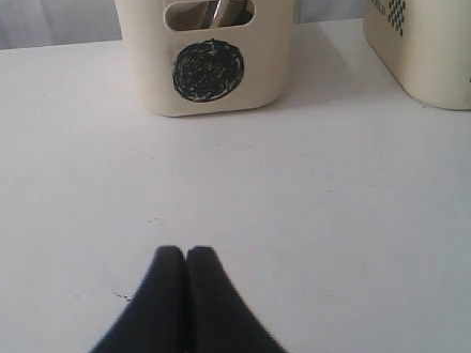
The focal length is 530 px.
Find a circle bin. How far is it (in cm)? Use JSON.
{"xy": [207, 40], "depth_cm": 46.9}
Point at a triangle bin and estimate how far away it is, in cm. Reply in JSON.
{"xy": [447, 8], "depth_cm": 43.5}
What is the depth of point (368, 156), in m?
0.444
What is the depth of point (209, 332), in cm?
8.1
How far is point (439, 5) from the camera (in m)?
0.440
